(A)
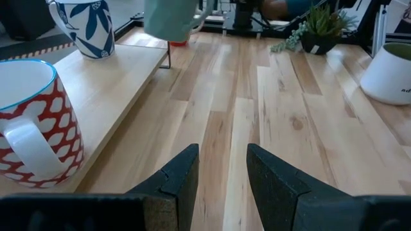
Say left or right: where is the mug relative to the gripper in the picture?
left
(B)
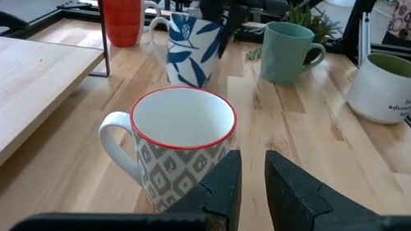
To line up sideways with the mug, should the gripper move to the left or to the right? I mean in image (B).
right
